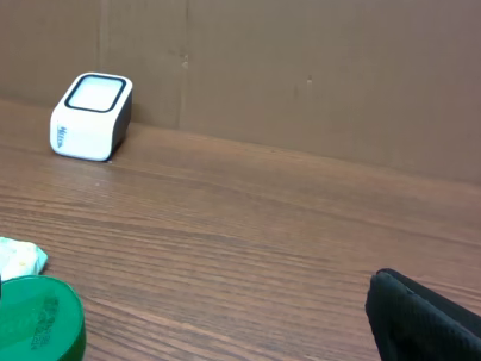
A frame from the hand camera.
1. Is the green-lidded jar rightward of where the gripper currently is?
No
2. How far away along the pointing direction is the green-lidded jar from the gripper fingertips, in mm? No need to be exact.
68
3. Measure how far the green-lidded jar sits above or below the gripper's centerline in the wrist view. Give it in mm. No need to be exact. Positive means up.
-96
